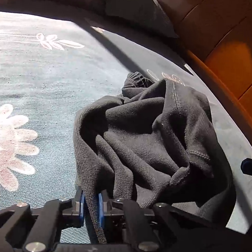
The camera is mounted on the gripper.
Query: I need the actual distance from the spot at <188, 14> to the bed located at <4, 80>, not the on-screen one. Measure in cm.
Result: The distance is about 93.0 cm.
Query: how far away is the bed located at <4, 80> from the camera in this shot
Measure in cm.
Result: About 21.4 cm.
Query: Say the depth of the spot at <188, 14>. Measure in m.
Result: It's roughly 0.822 m from the lens.
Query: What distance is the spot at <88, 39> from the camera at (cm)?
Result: Depth: 45.2 cm.
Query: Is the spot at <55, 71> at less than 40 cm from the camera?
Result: yes
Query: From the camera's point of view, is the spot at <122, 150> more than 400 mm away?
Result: no
